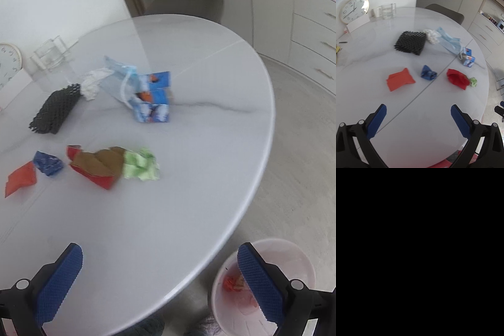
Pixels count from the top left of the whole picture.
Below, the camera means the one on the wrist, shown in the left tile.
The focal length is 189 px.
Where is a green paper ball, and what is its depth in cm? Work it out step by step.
Location: (141, 164)
Edges: (123, 164), (158, 164)
Size in pixels = 158 − 123 = 35 px
Actual size ≈ 4.0 cm
Depth = focal length × actual size ÷ size in pixels = 189 × 4.0 ÷ 35 = 21.6 cm
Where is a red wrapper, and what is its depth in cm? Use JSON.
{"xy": [97, 180], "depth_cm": 23.3}
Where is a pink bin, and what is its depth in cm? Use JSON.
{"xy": [235, 317], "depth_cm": 40.0}
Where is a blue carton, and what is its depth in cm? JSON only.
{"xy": [154, 101], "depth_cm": 23.8}
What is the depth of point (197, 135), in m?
0.24
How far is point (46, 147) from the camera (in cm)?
32.0
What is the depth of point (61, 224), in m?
0.24
